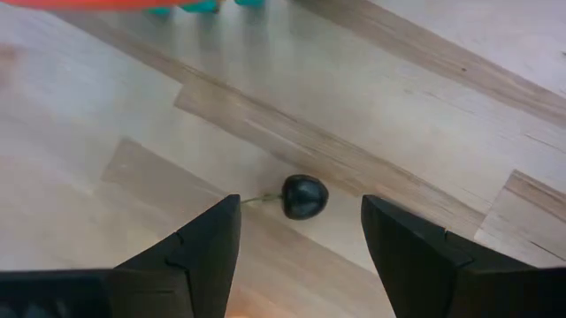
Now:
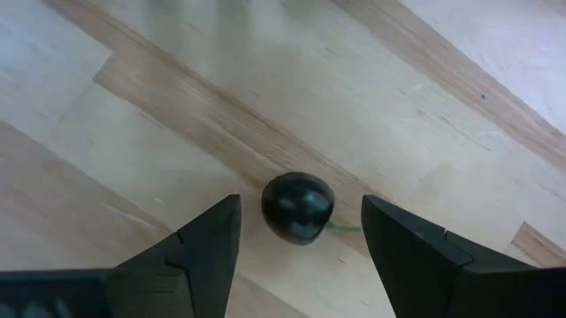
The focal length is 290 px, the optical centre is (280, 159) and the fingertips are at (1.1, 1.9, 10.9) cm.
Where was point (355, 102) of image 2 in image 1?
[356, 93]
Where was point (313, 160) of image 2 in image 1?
[326, 139]
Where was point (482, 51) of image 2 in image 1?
[459, 31]
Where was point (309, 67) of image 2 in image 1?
[316, 72]
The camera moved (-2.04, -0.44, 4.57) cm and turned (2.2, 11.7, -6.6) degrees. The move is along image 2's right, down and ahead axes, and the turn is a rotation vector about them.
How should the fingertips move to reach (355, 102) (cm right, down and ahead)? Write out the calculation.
In image 1: (356, 93)
Lens distortion: small
With the camera's turn undone = (356, 93) rotated by (-2.2, -11.7, 6.6) degrees = (301, 112)
Parallax in x = 301 - 355 = -54 px
Pixels from centre = 301 - 280 = 21 px
Depth = (focal length * move right - pixels from centre * move ahead) / parallax = (290 * (-2.04) - 21 * 4.57) / (-54) = (-591.6 - 95.97) / (-54) = -687.57 / (-54) = 12.7 cm
Right of the camera = (x - centre x) * depth / focal length = (355 - 280) * 12.7 / 290 = 3.3 cm
Down from the camera = (y - centre y) * depth / focal length = (102 - 159) * 12.7 / 290 = -2.5 cm
Offset = (right, down, depth) - fingertips = (3.3, -2.5, 12.7) - (1.1, 1.9, 10.9) = (2.2, -4.4, 1.8) cm
If I closed now, would that point be between the fingertips? no
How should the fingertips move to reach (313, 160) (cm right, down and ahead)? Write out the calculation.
In image 1: (326, 139)
Lens distortion: small
With the camera's turn undone = (326, 139) rotated by (-2.2, -11.7, 6.6) degrees = (268, 152)
Parallax in x = 268 - 313 = -45 px
Pixels from centre = 268 - 280 = -12 px
Depth = (focal length * move right - pixels from centre * move ahead) / parallax = (290 * (-2.04) - (-12) * 4.57) / (-45) = (-591.6 - (-54.84)) / (-45) = -536.76 / (-45) = 11.9 cm
Right of the camera = (x - centre x) * depth / focal length = (313 - 280) * 11.9 / 290 = 1.4 cm
Down from the camera = (y - centre y) * depth / focal length = (160 - 159) * 11.9 / 290 = 0.0 cm
Offset = (right, down, depth) - fingertips = (1.4, 0.0, 11.9) - (1.1, 1.9, 10.9) = (0.3, -1.9, 1.0) cm
If I closed now, would that point be between the fingertips? no
